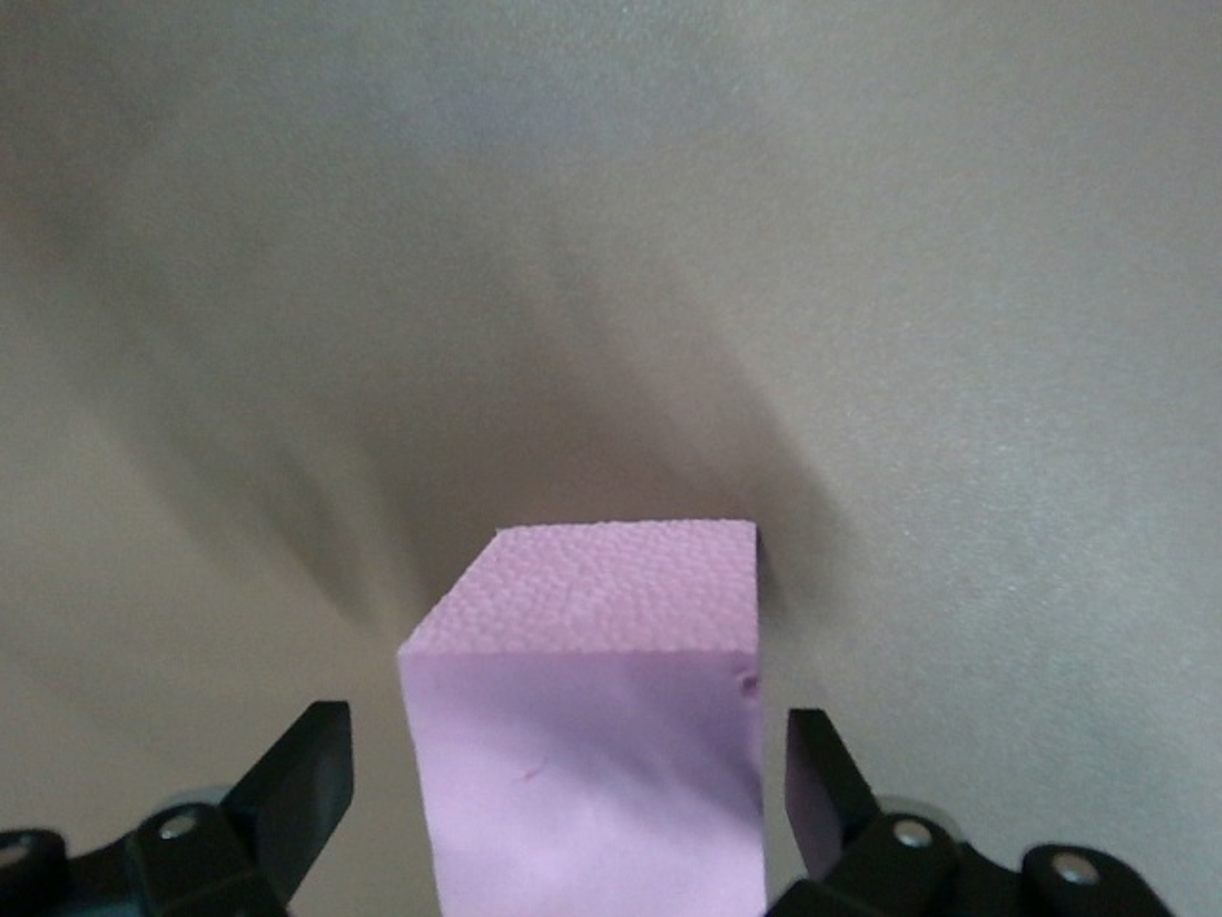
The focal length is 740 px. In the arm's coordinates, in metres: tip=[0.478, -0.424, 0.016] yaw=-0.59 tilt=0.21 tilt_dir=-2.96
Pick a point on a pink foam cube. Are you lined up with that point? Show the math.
Pink foam cube: pixel (592, 767)
Where the gripper would land: (570, 746)
Gap right in the image: about 0.012 m
Gap up in the image: about 0.021 m, ignoring height (the point only appears below the landing spot because of the viewpoint)
Image right, in the arm's axes = (cos(yaw), sin(yaw)) = (cos(-0.59), sin(-0.59)) = (0.831, -0.556)
Image up, in the arm's axes = (-sin(yaw), cos(yaw)) = (0.556, 0.831)
Move = gap right * image right + gap up * image up = 0.012 * (0.831, -0.556) + 0.021 * (0.556, 0.831) = (0.022, 0.011) m
Goal = tip + move = (0.478, -0.424) + (0.022, 0.011) = (0.500, -0.413) m
Length of the move = sqrt(0.022^2 + 0.011^2) = 0.025 m
Lined up (within 0.02 m)? 0.025 >= 0.02, so no
